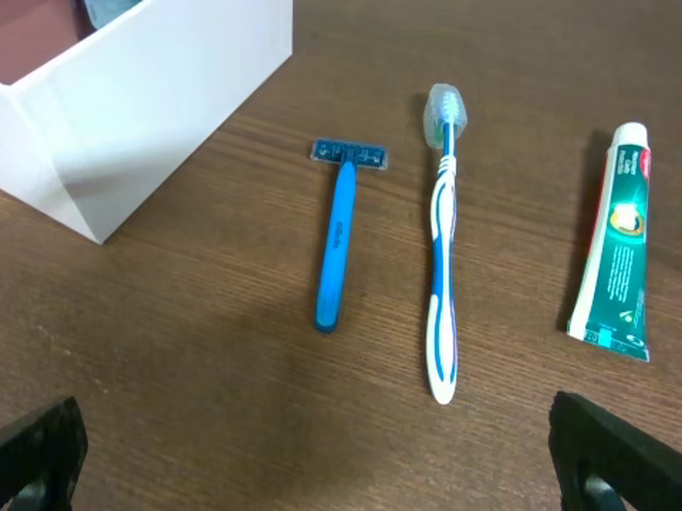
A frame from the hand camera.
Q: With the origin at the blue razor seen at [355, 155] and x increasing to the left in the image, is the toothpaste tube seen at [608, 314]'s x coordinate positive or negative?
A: negative
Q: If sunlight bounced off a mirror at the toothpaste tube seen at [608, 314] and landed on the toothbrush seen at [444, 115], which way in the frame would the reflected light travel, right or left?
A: left
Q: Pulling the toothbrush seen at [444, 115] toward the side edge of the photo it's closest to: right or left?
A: right
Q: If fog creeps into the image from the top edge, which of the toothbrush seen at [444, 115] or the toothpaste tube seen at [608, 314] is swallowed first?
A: the toothbrush
